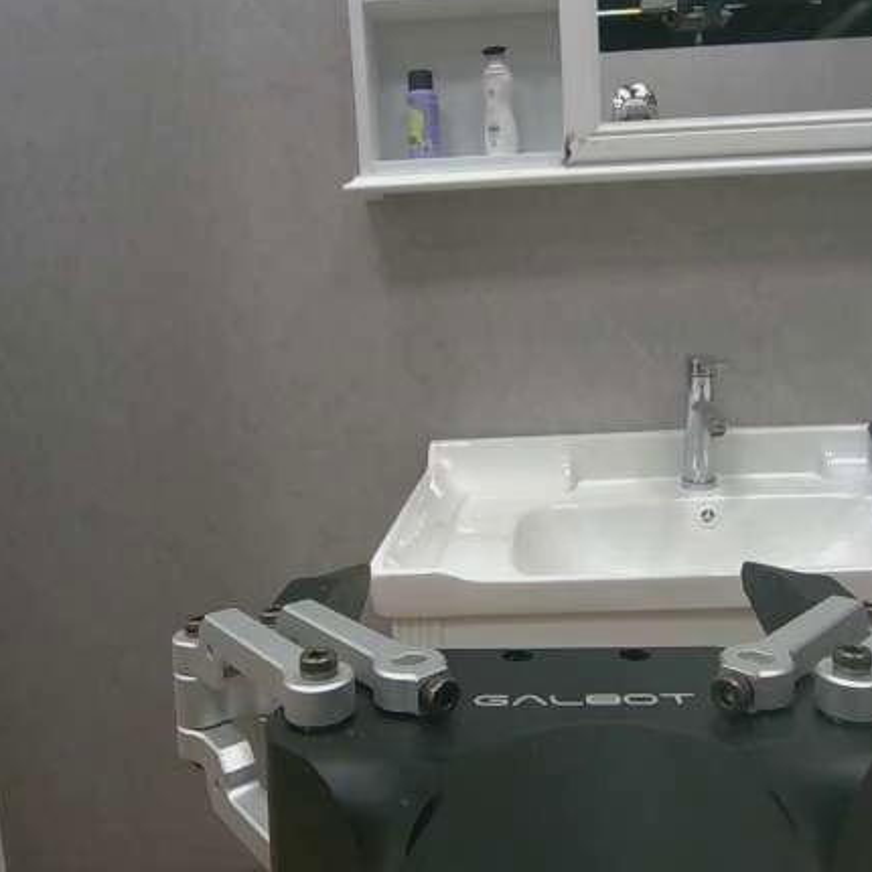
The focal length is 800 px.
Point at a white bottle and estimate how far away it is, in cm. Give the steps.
Location: (497, 80)
Opposite edges: (498, 47), (502, 154)
Apparent size = sqrt((502 - 498)^2 + (154 - 47)^2) = 107 px
Physical size: about 14.3 cm
Distance = focal length * physical size / apparent size = 800 * 14.3 / 107 = 106.9 cm
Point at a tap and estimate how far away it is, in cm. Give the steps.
Location: (704, 424)
Opposite edges: (701, 490), (709, 357)
Apparent size = sqrt((709 - 701)^2 + (490 - 357)^2) = 133 px
Physical size: about 19.3 cm
Distance = focal length * physical size / apparent size = 800 * 19.3 / 133 = 116.1 cm
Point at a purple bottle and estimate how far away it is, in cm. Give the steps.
Location: (424, 102)
Opposite edges: (423, 69), (423, 157)
Apparent size = 157 - 69 = 88 px
Physical size: about 12.0 cm
Distance = focal length * physical size / apparent size = 800 * 12.0 / 88 = 109.1 cm
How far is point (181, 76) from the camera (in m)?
1.154
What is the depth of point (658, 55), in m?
1.044
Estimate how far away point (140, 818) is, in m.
1.363
